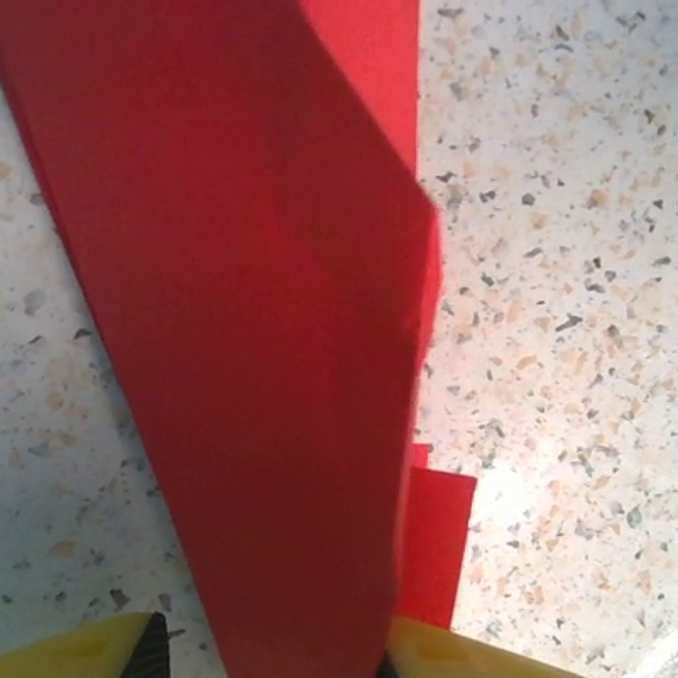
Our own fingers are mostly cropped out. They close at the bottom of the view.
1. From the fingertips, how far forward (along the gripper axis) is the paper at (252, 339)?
2.6 cm
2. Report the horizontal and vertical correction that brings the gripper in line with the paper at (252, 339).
left 0.2 cm / up 3.6 cm
